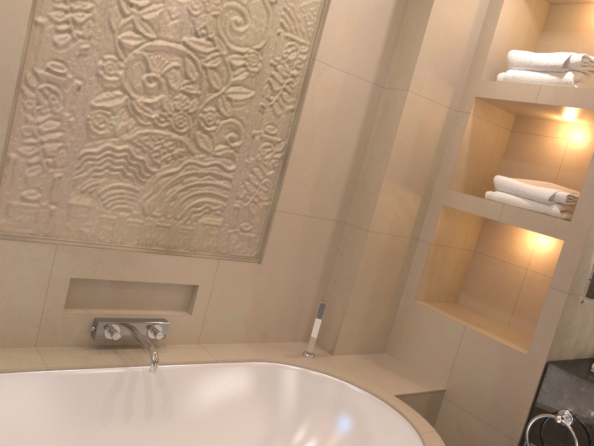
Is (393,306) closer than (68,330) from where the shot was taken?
No

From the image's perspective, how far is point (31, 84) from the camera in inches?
68.3

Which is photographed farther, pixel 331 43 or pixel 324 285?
pixel 324 285

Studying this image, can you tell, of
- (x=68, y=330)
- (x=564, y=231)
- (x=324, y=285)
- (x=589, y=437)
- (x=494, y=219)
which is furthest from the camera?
(x=324, y=285)

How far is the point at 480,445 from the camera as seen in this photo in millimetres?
2444

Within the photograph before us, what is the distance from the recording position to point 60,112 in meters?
1.81

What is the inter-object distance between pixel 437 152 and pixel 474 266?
0.67 meters

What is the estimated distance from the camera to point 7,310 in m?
1.84

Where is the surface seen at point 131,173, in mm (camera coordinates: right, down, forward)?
(-582, -175, 2010)

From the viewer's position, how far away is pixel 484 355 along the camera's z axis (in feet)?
8.13

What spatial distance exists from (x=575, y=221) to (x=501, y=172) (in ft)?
2.38

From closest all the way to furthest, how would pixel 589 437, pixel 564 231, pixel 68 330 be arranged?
1. pixel 68 330
2. pixel 589 437
3. pixel 564 231

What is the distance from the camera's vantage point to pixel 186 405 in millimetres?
2120

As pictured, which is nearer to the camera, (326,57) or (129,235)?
(129,235)

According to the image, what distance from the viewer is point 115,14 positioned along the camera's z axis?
184cm

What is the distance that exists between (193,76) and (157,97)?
0.52ft

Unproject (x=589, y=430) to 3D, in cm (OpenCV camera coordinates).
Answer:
(109, 77, 213)

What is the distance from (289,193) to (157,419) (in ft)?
3.37

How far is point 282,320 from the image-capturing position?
260cm

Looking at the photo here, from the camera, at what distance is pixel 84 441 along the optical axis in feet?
6.10

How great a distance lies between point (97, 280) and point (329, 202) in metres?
1.06

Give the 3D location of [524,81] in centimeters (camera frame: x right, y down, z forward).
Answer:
(99, -62, 251)

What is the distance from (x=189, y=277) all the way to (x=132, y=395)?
48 cm
